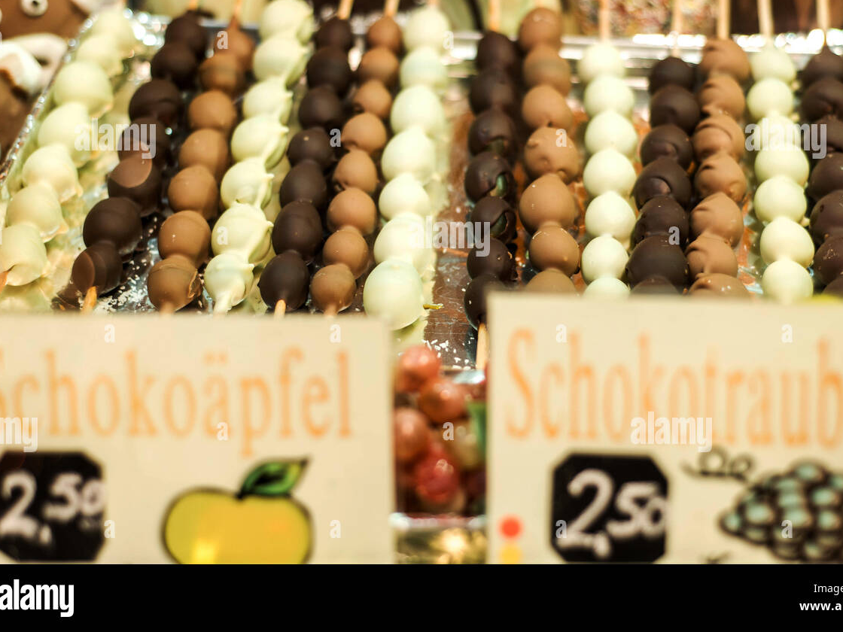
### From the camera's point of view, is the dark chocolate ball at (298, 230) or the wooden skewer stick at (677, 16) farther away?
The wooden skewer stick

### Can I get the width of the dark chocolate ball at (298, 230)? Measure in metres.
0.02 m

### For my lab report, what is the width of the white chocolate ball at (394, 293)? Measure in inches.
1 in

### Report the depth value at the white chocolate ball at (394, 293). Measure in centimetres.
59 cm

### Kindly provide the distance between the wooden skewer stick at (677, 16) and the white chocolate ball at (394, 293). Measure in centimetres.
24 cm

